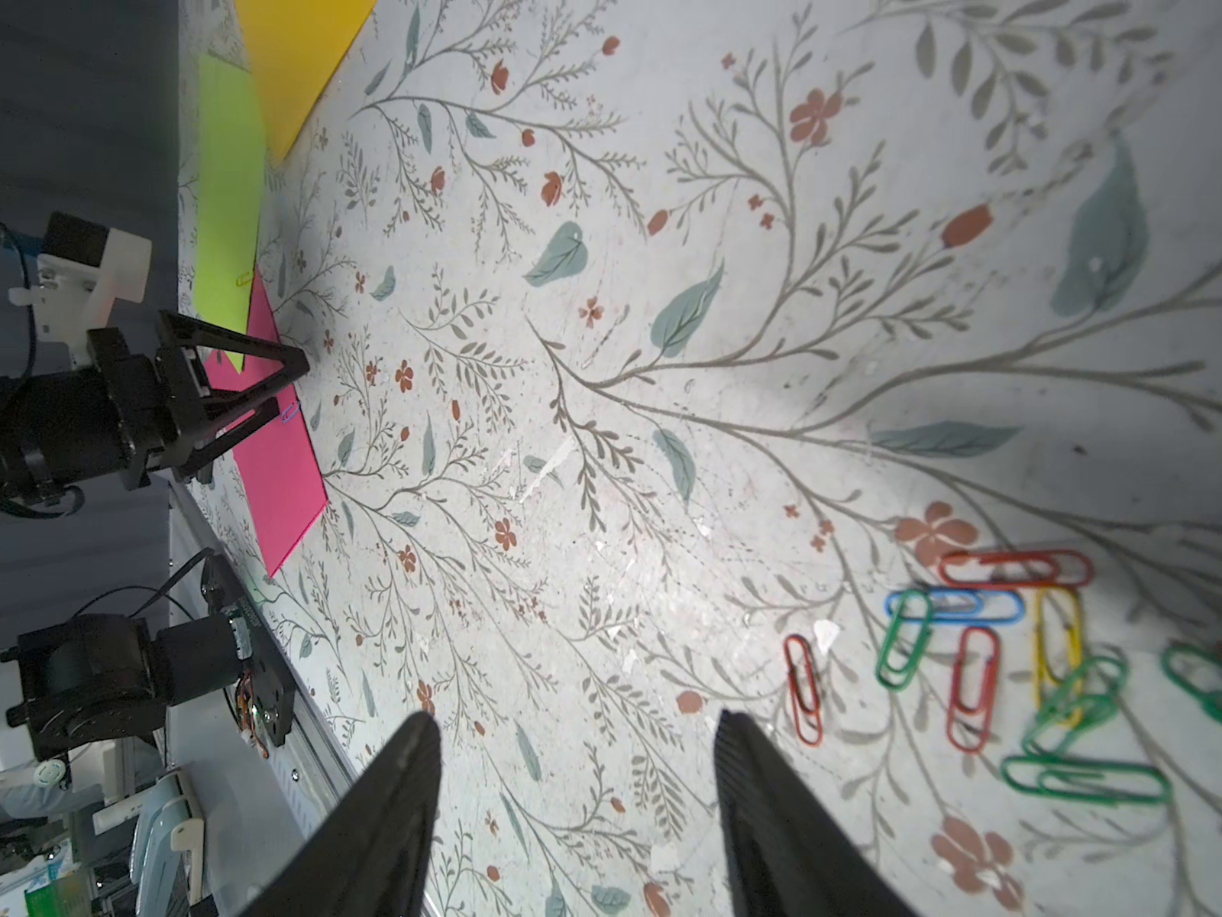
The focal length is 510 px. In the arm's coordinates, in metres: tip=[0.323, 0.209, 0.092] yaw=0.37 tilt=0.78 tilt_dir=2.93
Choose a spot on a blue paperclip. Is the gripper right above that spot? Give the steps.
Blue paperclip: pixel (964, 613)
Spot straight below the gripper: (757, 613)
Offset right in the picture ~ 0.051 m
Offset up in the picture ~ 0.012 m
Picture right, in the arm's axes = (cos(yaw), sin(yaw)) = (cos(0.37), sin(0.37)) = (0.932, 0.362)
Picture up, in the arm's axes = (-sin(yaw), cos(yaw)) = (-0.362, 0.932)
Move = offset right * picture right + offset up * picture up = 0.051 * (0.932, 0.362) + 0.012 * (-0.362, 0.932) = (0.043, 0.030) m
Target = tip + move = (0.323, 0.209) + (0.043, 0.030) = (0.366, 0.239) m
Distance to move = sqrt(0.043**2 + 0.030**2) = 0.052 m
Lined up (within 0.02 m)? 0.052 >= 0.02, so no
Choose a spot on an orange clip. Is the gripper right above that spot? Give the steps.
Orange clip: pixel (796, 692)
Spot straight below the gripper: (757, 613)
Offset right in the picture ~ 0.012 m
Offset up in the picture ~ -0.020 m
Picture right, in the arm's axes = (cos(yaw), sin(yaw)) = (cos(0.37), sin(0.37)) = (0.932, 0.362)
Picture up, in the arm's axes = (-sin(yaw), cos(yaw)) = (-0.362, 0.932)
Move = offset right * picture right + offset up * picture up = 0.012 * (0.932, 0.362) + (-0.020) * (-0.362, 0.932) = (0.018, -0.014) m
Target = tip + move = (0.323, 0.209) + (0.018, -0.014) = (0.341, 0.195) m
Distance to move = sqrt(0.018**2 + (-0.014)**2) = 0.023 m
Lined up (within 0.02 m)? 0.023 >= 0.02, so no
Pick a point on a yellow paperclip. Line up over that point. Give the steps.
Yellow paperclip: pixel (1045, 682)
Spot straight below the gripper: (757, 613)
Offset right in the picture ~ 0.066 m
Offset up in the picture ~ 0.001 m
Picture right, in the arm's axes = (cos(yaw), sin(yaw)) = (cos(0.37), sin(0.37)) = (0.932, 0.362)
Picture up, in the arm's axes = (-sin(yaw), cos(yaw)) = (-0.362, 0.932)
Move = offset right * picture right + offset up * picture up = 0.066 * (0.932, 0.362) + 0.001 * (-0.362, 0.932) = (0.061, 0.025) m
Target = tip + move = (0.323, 0.209) + (0.061, 0.025) = (0.384, 0.234) m
Distance to move = sqrt(0.061**2 + 0.025**2) = 0.066 m
Lined up before moving (within 0.02 m)? 0.066 >= 0.02, so no
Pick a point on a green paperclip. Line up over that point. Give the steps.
Green paperclip: pixel (1071, 781)
Spot straight below the gripper: (757, 613)
Offset right in the picture ~ 0.071 m
Offset up in the picture ~ -0.018 m
Picture right, in the arm's axes = (cos(yaw), sin(yaw)) = (cos(0.37), sin(0.37)) = (0.932, 0.362)
Picture up, in the arm's axes = (-sin(yaw), cos(yaw)) = (-0.362, 0.932)
Move = offset right * picture right + offset up * picture up = 0.071 * (0.932, 0.362) + (-0.018) * (-0.362, 0.932) = (0.073, 0.009) m
Target = tip + move = (0.323, 0.209) + (0.073, 0.009) = (0.396, 0.218) m
Distance to move = sqrt(0.073**2 + 0.009**2) = 0.074 m
Lined up before moving (within 0.02 m)? 0.074 >= 0.02, so no
